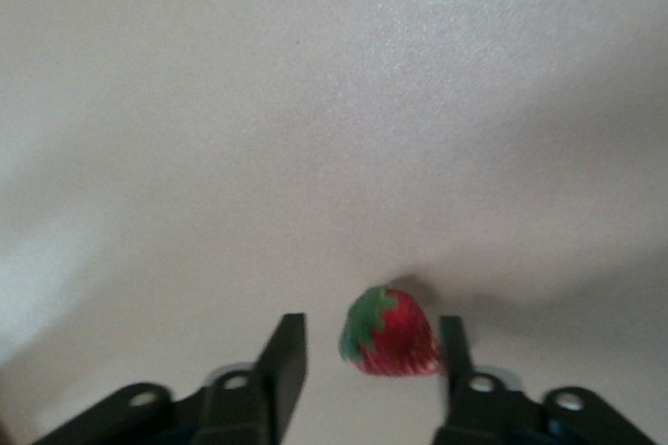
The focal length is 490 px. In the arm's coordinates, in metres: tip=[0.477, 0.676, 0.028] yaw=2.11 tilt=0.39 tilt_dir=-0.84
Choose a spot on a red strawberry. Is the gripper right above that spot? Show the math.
Red strawberry: pixel (387, 336)
Spot straight below the gripper: (379, 336)
Offset right in the image ≈ 0.002 m
Offset up in the image ≈ 0.000 m
Image right, in the arm's axes = (cos(yaw), sin(yaw)) = (cos(2.11), sin(2.11)) = (-0.513, 0.858)
Image up, in the arm's axes = (-sin(yaw), cos(yaw)) = (-0.858, -0.513)
Move = offset right × image right + offset up × image up = 0.002 × (-0.513, 0.858) + 0.000 × (-0.858, -0.513) = (-0.001, 0.002) m
Goal = tip + move = (0.477, 0.676) + (-0.001, 0.002) = (0.476, 0.678) m
Length of the move = √((-0.001)² + 0.002²) = 0.002 m
Lined up (within 0.02 m)? 0.002 < 0.02, so yes
